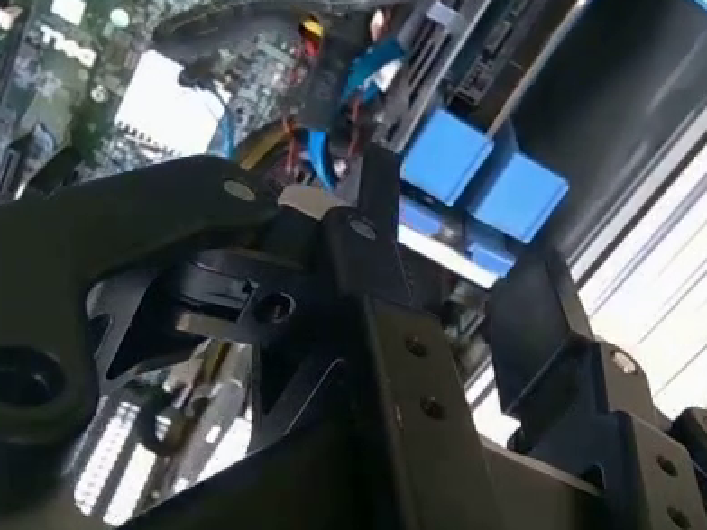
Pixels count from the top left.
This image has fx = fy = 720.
(1) Tell me the distance from the viewpoint to pixel (624, 186). Report lengths in cm.
Solution: about 22.3 centimetres
(2) Pick the nearer of pixel (150, 155) and pixel (385, 424).
Solution: pixel (385, 424)
(3) Give the 3D distance separating pixel (552, 354) and pixel (385, 424). Report lengths in cm.
Solution: about 6.2 centimetres
(4) what is distance of pixel (552, 354) to the camera
Report lengths in cm.
Solution: about 13.0 centimetres
